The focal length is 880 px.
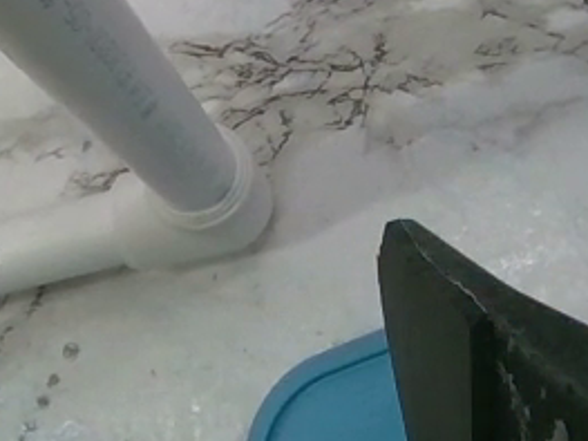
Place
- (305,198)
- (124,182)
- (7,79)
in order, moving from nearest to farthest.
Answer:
1. (124,182)
2. (305,198)
3. (7,79)

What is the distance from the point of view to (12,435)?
300 millimetres

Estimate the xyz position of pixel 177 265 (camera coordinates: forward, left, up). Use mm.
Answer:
(304, 41, -15)

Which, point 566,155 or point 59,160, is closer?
point 566,155

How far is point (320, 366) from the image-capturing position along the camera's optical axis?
0.279 meters

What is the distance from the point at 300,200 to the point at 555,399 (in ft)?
0.740

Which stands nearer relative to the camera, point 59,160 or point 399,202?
point 399,202

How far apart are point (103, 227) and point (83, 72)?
0.125 m

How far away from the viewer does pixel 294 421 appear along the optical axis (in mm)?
278

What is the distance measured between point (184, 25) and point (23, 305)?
0.389 feet

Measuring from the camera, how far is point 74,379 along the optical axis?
0.987ft

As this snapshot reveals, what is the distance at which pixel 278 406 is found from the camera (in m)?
0.276

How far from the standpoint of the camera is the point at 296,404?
27.9cm

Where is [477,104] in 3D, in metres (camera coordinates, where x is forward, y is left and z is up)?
(0.299, -0.061, 0.040)

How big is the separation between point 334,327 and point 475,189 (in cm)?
6.4

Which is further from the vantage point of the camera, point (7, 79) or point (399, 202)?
point (7, 79)

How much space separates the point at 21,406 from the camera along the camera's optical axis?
0.302 m

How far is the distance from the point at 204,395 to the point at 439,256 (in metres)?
0.182

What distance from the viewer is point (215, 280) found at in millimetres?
301

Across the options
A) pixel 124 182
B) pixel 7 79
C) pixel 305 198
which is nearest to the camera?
pixel 124 182

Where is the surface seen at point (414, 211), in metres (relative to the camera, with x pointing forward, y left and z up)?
(0.295, -0.039, 0.004)

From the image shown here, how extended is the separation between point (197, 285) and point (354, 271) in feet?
0.175

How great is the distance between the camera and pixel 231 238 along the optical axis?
0.902 feet
